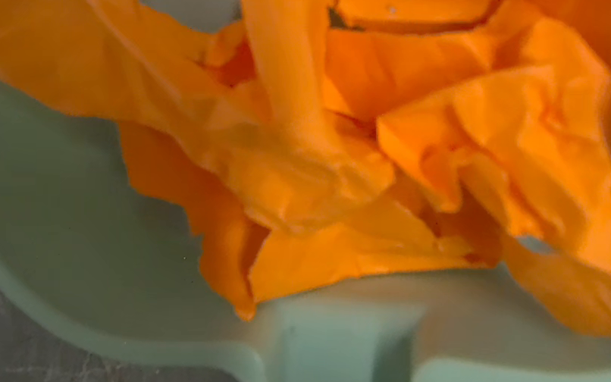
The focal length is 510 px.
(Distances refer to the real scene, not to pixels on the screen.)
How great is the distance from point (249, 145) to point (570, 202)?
0.044 m

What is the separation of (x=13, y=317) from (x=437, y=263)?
0.350 ft

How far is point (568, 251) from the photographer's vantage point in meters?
0.066

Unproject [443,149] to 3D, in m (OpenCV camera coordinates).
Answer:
(0.020, -0.006, 0.070)

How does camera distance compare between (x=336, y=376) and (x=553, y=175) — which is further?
(x=336, y=376)

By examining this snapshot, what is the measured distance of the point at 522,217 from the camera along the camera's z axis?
6.8 centimetres

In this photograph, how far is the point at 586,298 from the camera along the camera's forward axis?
0.229 ft

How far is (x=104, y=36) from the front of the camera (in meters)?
0.077

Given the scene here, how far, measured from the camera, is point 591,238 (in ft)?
0.207

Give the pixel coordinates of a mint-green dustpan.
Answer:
(32, 165)

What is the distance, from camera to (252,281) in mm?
90

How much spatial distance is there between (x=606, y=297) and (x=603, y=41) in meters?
0.033

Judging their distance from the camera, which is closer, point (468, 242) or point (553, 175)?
point (553, 175)

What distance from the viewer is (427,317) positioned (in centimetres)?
8.8

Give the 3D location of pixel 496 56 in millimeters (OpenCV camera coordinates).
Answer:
(28, -18, 70)

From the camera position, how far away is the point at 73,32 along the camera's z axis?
0.078 m
